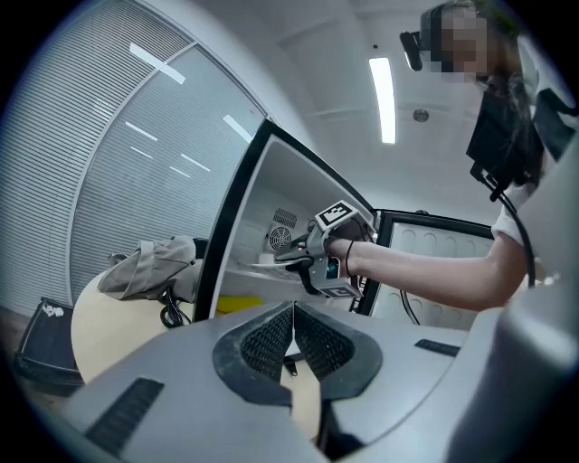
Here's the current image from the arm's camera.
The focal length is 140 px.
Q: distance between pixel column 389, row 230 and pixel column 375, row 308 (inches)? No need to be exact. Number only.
8
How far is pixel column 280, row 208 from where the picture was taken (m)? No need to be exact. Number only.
0.44
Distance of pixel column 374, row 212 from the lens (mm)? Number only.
376
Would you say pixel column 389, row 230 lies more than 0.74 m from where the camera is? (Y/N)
N
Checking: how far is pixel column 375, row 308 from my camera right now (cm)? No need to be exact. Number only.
30
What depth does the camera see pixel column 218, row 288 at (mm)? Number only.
173
